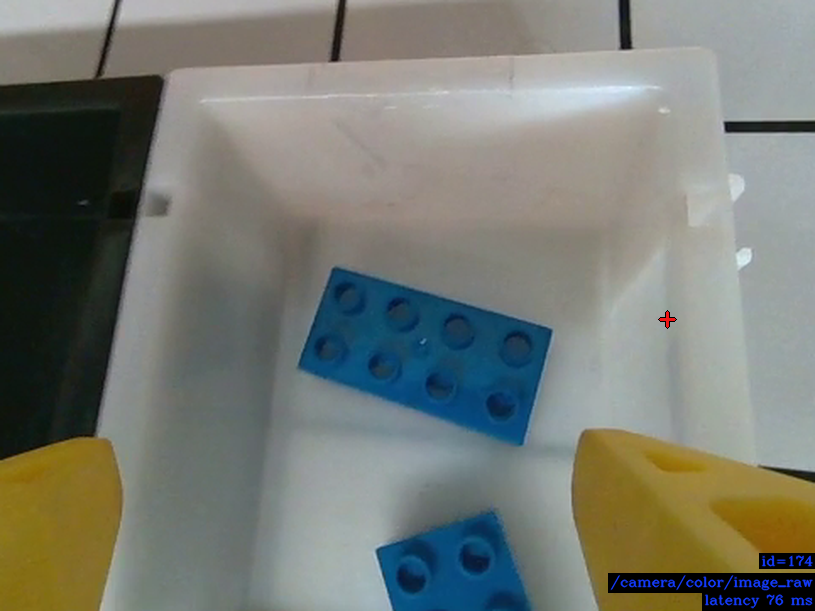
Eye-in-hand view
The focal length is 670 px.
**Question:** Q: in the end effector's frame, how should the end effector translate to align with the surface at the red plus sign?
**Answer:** 6.2 cm to the right, then 0.0 cm up

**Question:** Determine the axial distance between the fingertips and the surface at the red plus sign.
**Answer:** approximately 3.6 cm

